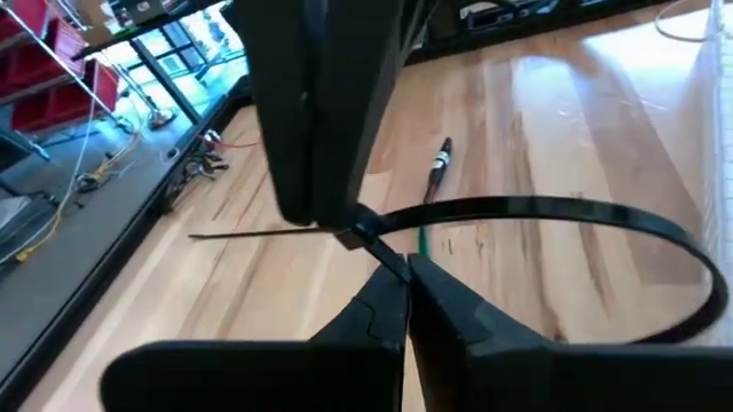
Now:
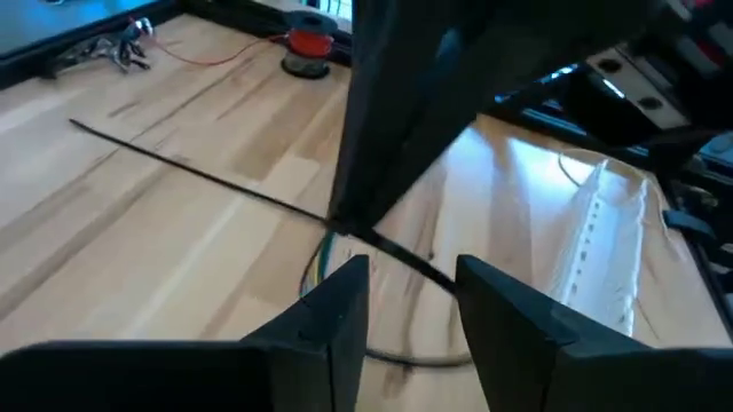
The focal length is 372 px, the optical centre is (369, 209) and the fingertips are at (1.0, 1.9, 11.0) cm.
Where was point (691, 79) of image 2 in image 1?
out of view
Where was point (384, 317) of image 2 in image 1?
[512, 292]
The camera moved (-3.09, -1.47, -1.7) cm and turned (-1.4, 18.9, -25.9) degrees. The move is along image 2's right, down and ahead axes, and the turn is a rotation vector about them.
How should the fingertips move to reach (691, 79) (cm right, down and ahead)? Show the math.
In image 1: out of view, so can't triangulate
Estimated depth ~ 11.6 cm
Right of the camera ~ 10.2 cm
Down from the camera ~ -4.1 cm
Offset = (right, down, depth) - fingertips = (10.2, -4.1, 11.6) - (1.0, 1.9, 11.0) = (9.2, -6.0, 0.6) cm
Between the fingers? no
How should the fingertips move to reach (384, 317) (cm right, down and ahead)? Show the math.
In image 1: (512, 292)
Lens distortion: small
Without the rotation = (512, 292) rotated by (1.4, -18.9, 25.9) degrees = (341, 303)
Shift in x = 341 - 384 = -43 px
Pixels from centre = 341 - 369 = -28 px
Depth = (focal length * move right - pixels from centre * move ahead) / shift = (372 * (-3.09) - (-28) * (-1.7)) / (-43) = (-1149.48 - 47.6) / (-43) = -1197.08 / (-43) = 27.8 cm
Right of the camera = (x - centre x) * depth / focal length = (384 - 369) * 27.8 / 372 = 1.1 cm
Down from the camera = (y - centre y) * depth / focal length = (317 - 209) * 27.8 / 372 = 8.1 cm
Offset = (right, down, depth) - fingertips = (1.1, 8.1, 27.8) - (1.0, 1.9, 11.0) = (0.1, 6.2, 16.8) cm
Between the fingers? no
